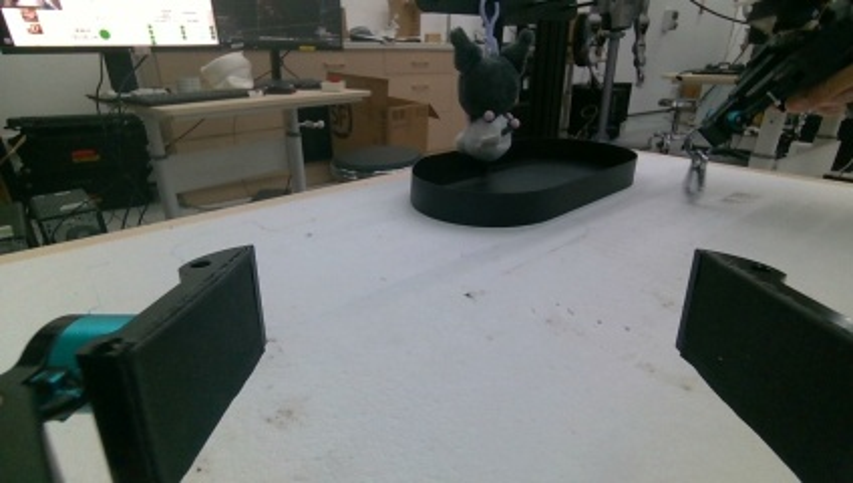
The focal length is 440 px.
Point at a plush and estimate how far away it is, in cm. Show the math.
Position in the image: (489, 69)
Endpoints: (488, 160), (491, 53)
Size in the image = sqrt((491 - 488)**2 + (160 - 53)**2) = 107 px
Actual size ~ 11.0 cm
Distance from the camera = focal length * actual size / size in the image = 440 * 11.0 / 107 = 45.2 cm
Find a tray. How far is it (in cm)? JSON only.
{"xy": [457, 200], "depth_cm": 36.5}
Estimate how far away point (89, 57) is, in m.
2.286
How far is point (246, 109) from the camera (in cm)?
136.0
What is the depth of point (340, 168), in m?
1.394
